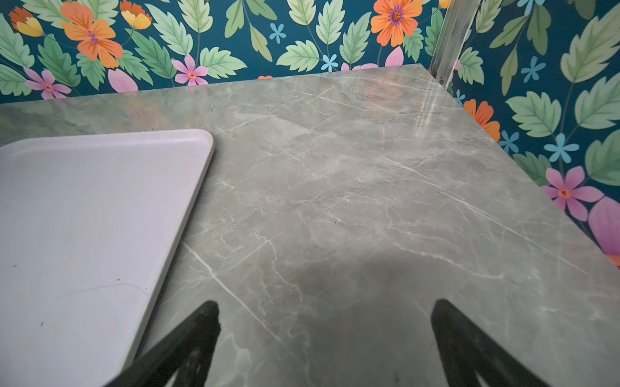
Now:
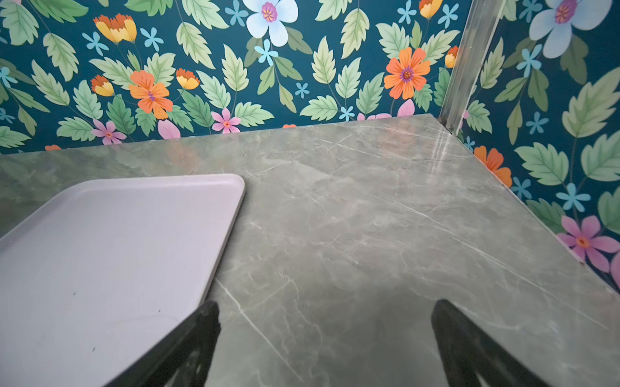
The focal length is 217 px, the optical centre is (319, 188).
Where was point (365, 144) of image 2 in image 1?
[349, 96]
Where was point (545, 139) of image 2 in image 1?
[540, 86]
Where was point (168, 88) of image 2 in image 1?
[112, 27]
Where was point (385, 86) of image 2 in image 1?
[371, 30]
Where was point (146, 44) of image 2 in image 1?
out of view
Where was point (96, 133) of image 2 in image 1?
[31, 85]
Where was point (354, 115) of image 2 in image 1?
[337, 65]
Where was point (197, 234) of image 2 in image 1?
[160, 196]
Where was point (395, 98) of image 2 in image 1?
[382, 45]
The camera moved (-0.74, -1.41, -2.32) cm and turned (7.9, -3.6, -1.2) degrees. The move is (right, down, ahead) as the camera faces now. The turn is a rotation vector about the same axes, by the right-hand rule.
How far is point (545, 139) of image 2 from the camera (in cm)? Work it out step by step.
Same point in image 1: (540, 86)
Lens distortion: small, but non-square pixels can throw off triangulation
Estimated depth ~ 29.0 cm
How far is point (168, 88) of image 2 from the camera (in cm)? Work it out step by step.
Same point in image 1: (112, 27)
Lens distortion: small, but non-square pixels can throw off triangulation
Estimated depth ~ 41.2 cm
